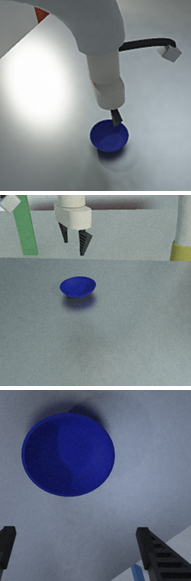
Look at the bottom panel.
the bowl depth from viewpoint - 24.3 centimeters
